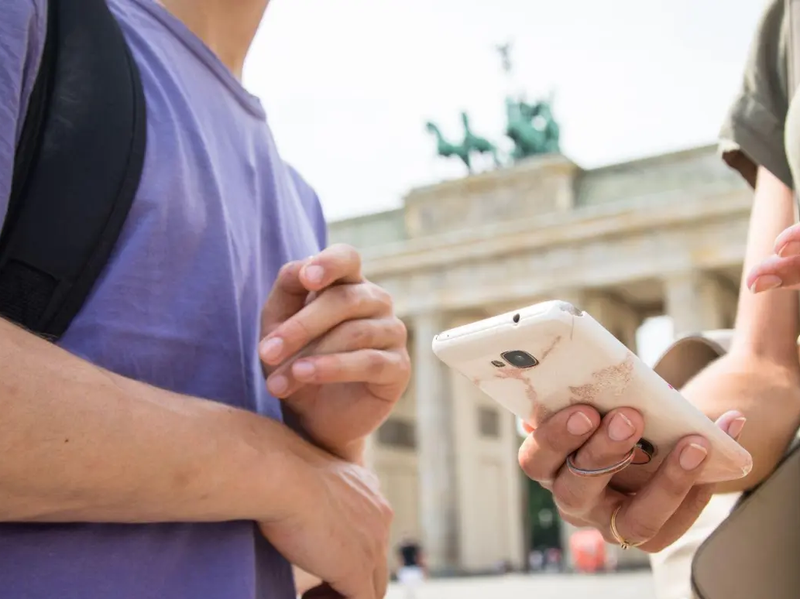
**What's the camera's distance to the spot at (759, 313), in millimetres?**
877 mm

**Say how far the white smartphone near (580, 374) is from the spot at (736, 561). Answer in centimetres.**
22.9 cm

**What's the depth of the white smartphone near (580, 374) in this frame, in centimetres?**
63.1 cm

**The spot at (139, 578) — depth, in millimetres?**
640 mm

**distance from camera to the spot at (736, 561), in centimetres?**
80.3 cm

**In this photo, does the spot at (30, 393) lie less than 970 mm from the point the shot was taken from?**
yes

